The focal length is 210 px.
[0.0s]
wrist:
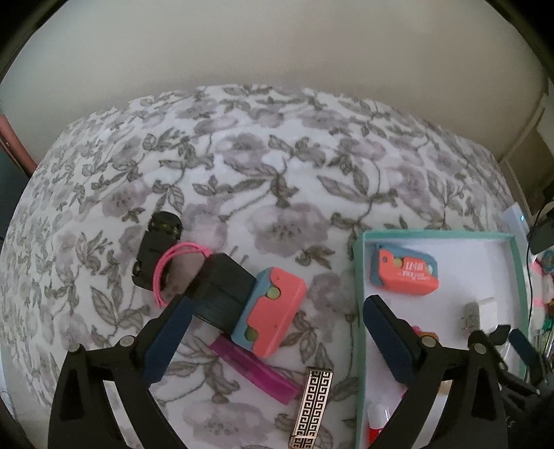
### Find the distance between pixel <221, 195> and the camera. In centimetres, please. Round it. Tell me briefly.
22 cm from the camera.

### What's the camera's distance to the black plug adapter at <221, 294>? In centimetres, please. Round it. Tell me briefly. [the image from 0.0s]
14 cm or so.

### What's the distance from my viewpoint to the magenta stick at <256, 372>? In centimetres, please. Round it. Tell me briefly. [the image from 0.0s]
That's 14 cm.

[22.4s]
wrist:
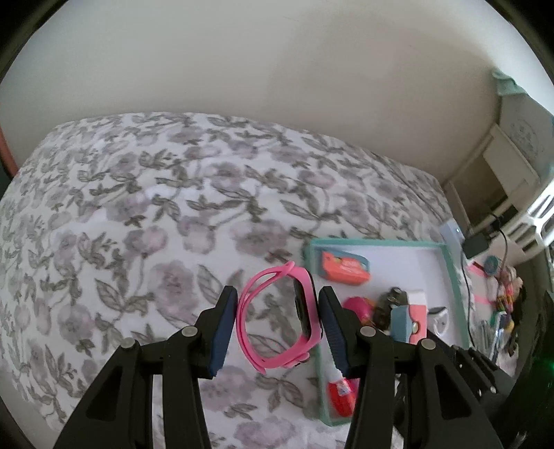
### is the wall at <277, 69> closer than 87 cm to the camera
yes

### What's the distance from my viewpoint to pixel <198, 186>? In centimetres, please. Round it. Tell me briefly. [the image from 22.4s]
Roughly 31 cm.

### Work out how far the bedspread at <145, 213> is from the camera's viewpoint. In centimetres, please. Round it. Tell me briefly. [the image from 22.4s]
It's 27 cm away.

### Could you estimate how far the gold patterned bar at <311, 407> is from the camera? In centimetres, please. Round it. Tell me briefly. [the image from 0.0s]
Looks like 13 cm.

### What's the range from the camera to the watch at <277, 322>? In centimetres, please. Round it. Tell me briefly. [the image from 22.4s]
Around 24 cm.

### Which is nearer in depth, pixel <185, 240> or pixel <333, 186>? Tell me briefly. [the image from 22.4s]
Looks like pixel <185, 240>.

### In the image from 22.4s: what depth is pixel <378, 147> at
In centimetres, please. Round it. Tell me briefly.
Its depth is about 49 cm.

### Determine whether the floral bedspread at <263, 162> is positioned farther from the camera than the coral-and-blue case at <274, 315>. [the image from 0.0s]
yes

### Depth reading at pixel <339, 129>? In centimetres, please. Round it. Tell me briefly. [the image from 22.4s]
It's 47 cm away.

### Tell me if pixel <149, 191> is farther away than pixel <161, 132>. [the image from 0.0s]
no

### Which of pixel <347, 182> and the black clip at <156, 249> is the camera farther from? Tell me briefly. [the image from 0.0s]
Pixel <347, 182> is more distant.

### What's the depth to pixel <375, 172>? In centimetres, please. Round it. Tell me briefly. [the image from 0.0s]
Around 23 cm.

